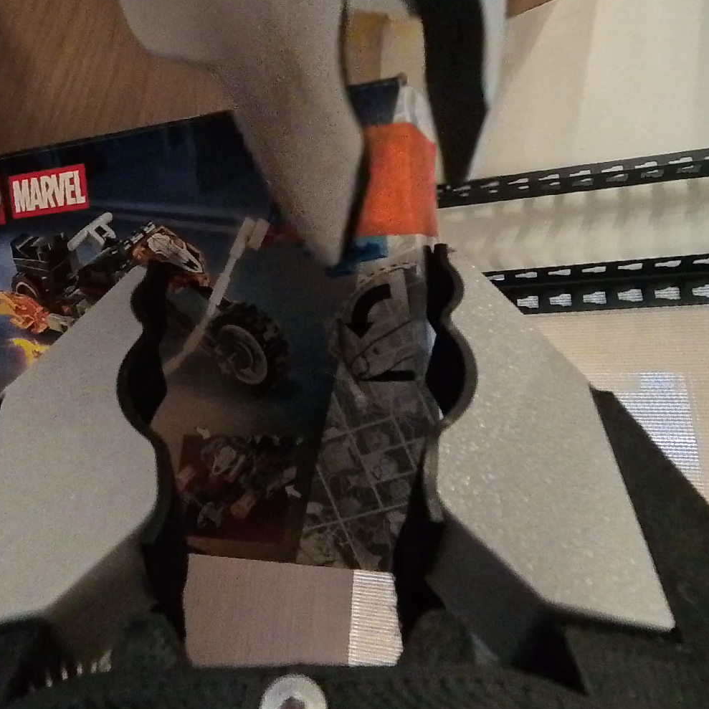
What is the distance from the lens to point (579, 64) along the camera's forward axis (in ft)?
2.180

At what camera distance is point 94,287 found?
150mm

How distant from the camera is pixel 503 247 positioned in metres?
0.615

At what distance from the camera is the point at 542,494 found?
0.258 feet

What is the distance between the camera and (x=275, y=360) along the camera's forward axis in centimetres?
13.7

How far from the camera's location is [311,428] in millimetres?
138

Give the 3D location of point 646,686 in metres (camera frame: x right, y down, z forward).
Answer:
(0.027, 0.031, 0.061)

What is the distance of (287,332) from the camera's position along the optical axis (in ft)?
0.444

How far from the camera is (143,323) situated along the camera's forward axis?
103 mm

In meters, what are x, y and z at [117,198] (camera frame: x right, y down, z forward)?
(-0.063, -0.042, 0.143)

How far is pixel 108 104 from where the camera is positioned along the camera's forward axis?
0.772 feet

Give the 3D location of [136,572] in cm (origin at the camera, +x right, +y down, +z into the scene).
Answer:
(-2.7, 2.6, 7.0)
